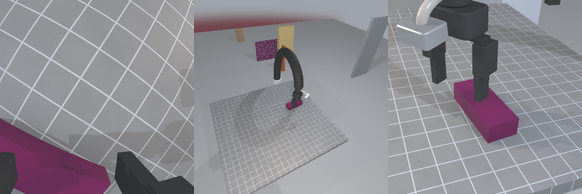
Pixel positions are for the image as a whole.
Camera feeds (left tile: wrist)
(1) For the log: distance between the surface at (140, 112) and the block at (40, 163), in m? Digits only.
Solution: 0.116
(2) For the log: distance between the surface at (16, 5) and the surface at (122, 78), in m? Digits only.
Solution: 0.140
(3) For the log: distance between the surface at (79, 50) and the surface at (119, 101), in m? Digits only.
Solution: 0.067
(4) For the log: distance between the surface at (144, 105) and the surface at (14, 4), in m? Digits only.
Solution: 0.183
